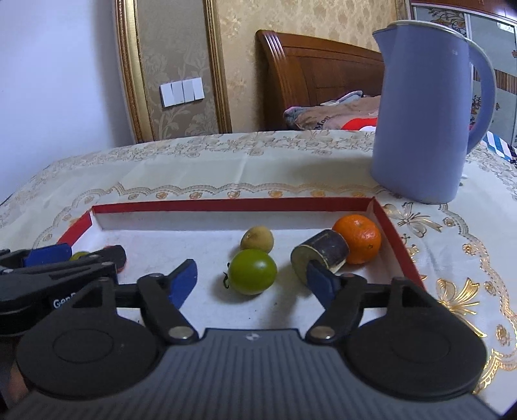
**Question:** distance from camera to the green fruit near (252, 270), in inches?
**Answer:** 6.5 inches

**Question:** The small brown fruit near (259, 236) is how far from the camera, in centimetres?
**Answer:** 19.7 centimetres

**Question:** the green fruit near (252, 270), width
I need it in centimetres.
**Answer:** 3.4 centimetres

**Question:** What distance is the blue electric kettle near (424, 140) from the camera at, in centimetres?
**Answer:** 23.3 centimetres

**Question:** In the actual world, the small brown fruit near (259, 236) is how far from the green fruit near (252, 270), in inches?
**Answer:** 1.5 inches

